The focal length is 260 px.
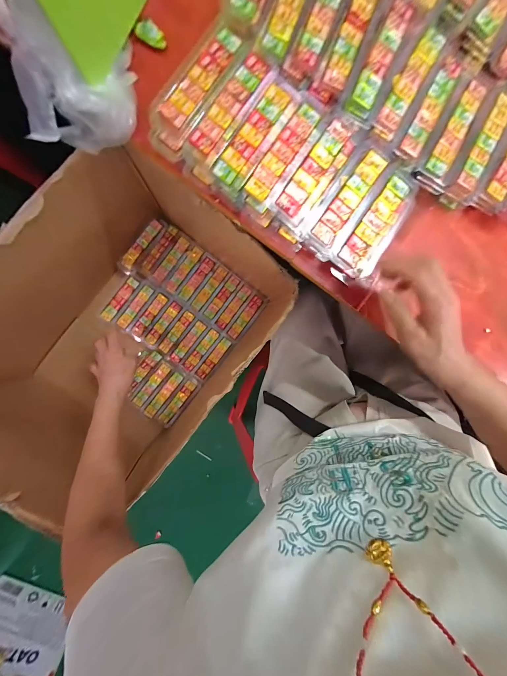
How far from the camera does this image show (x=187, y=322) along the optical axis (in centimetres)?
65.5

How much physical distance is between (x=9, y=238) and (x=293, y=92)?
42.0 centimetres

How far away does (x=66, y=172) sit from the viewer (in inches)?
14.68

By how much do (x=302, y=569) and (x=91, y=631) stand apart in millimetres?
193

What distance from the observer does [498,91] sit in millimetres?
324

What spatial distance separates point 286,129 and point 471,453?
0.486 m

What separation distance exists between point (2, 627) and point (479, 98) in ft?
5.993

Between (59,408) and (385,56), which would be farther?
(59,408)

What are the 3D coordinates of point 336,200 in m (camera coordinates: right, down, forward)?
(0.099, -0.165, 0.313)

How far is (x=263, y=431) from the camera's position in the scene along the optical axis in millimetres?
481

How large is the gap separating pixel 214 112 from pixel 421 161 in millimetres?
253

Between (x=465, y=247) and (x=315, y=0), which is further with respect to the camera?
(x=465, y=247)

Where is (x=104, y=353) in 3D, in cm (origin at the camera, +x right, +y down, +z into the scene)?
(-28.0, 2.9, 49.0)

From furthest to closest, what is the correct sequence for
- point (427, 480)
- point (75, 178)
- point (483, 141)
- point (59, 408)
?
point (59, 408)
point (75, 178)
point (483, 141)
point (427, 480)

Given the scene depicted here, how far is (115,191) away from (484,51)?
567 millimetres

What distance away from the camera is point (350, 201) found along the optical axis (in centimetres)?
31.3

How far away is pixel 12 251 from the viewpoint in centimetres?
38.8

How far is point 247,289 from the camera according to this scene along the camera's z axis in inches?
25.80

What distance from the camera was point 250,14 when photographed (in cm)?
28.0

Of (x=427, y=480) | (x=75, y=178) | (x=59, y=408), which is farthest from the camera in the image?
(x=59, y=408)

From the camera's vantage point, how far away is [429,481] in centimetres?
22.3

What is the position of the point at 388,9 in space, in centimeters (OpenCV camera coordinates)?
(15.3, -37.1, 29.5)
